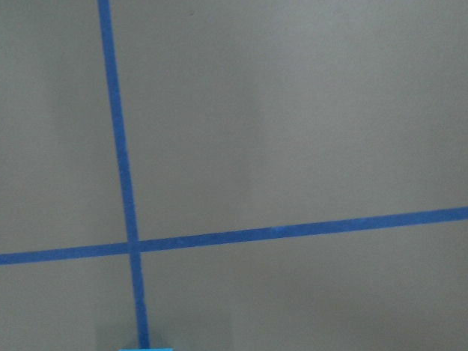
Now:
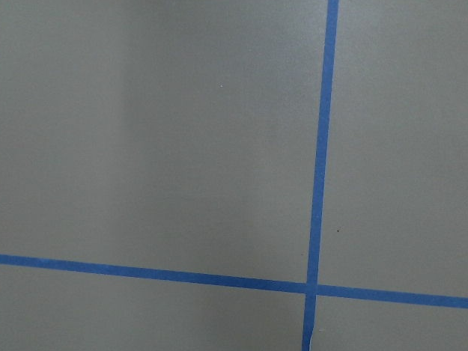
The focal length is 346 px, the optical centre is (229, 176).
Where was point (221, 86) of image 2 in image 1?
out of view
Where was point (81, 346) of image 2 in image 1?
[345, 320]
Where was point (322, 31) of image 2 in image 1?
out of view
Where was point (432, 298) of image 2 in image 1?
out of view
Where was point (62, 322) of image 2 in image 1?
[316, 297]
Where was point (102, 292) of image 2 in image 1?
[360, 252]
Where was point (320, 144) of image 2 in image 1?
out of view
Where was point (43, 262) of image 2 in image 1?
[277, 230]
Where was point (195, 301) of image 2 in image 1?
out of view
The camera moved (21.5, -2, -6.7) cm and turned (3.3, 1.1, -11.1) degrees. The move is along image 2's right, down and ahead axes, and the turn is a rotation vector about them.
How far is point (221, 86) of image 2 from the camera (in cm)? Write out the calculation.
In image 1: out of view, so can't triangulate
Estimated depth ≈ 34.4 cm
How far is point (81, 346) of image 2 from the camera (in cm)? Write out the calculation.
In image 1: (345, 320)
Lens distortion: small
Corrected for the turn = (345, 320) rotated by (-3.3, -1.1, 11.1) degrees = (308, 363)
Disparity in x = 308 − 81 = 227 px
Pixels from centre = 308 − 229 = 79 px
Depth = (focal length × move right − pixels from centre × move ahead) / disparity = (346 × 21.5 − 79 × (-6.7)) / 227 = (7439 − (-529.3)) / 227 = 7968.3 / 227 = 35.1 cm
